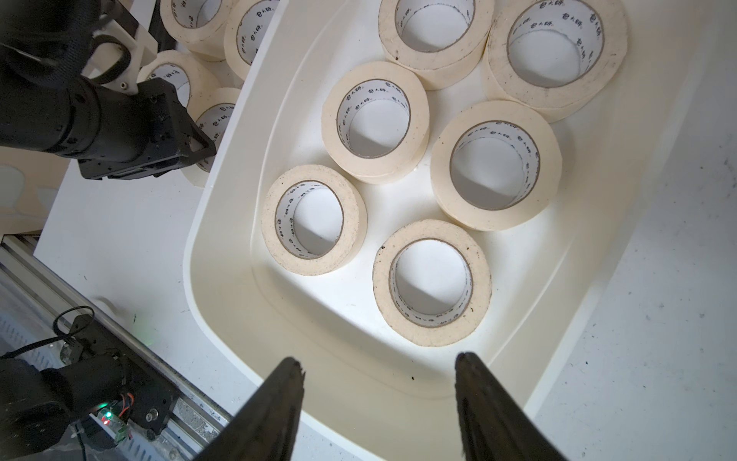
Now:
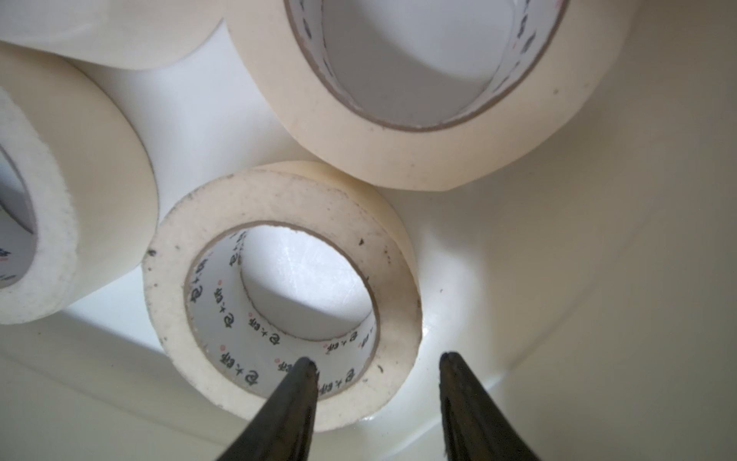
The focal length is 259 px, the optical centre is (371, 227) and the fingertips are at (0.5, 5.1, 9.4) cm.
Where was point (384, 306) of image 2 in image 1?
[475, 276]
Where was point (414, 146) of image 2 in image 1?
[489, 215]
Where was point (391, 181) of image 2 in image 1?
[480, 227]
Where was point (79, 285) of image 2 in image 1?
[344, 261]
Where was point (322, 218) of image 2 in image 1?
[453, 238]
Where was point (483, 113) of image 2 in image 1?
[513, 206]
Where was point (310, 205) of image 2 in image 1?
[449, 233]
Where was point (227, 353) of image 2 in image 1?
[397, 301]
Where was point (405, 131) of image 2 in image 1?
[486, 210]
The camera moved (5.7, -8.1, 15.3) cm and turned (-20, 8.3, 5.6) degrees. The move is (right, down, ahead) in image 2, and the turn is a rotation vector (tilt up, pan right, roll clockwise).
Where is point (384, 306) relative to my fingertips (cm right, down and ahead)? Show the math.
Match in image 1: (475, 276)
Lens distortion: small
With the camera's turn undone = (475, 276) rotated by (20, -8.3, -5.6) degrees = (433, 176)
Disparity in y = 176 − 306 = -130 px
Pixels from centre = 176 − 227 = -51 px
Depth = (focal length × move down − pixels from centre × move ahead) ÷ disparity = (259 × (-8.1) − (-51) × 15.3) ÷ (-130) = (-2097.9 − (-780.3)) ÷ (-130) = -1317.6 ÷ (-130) = 10.1 cm
Right of the camera ≈ 0.5 cm
Down from the camera ≈ 2.9 cm
From the fingertips = (right, down, depth) − fingertips = (0.5, 2.9, 10.1) − (0.5, 5.1, 9.4) = (0.0, -2.2, 0.7) cm
Would closing now pinch that exact spot? no
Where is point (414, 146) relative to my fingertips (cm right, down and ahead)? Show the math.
Match in image 1: (489, 215)
Lens distortion: small
With the camera's turn undone = (489, 215) rotated by (20, -8.3, -5.6) degrees = (448, 112)
Disparity in x = 448 − 414 = 34 px
Pixels from centre = 448 − 371 = 77 px
Depth = (focal length × move right − pixels from centre × move ahead) ÷ disparity = (259 × 5.7 − 77 × 15.3) ÷ 34 = (1476.3 − 1178.1) ÷ 34 = 298.2 ÷ 34 = 8.8 cm
Right of the camera ≈ 1.5 cm
Down from the camera ≈ -2.6 cm
From the fingertips = (right, down, depth) − fingertips = (1.5, -2.6, 8.8) − (0.5, 5.1, 9.4) = (1.0, -7.7, -0.6) cm
Would closing now pinch that exact spot? no
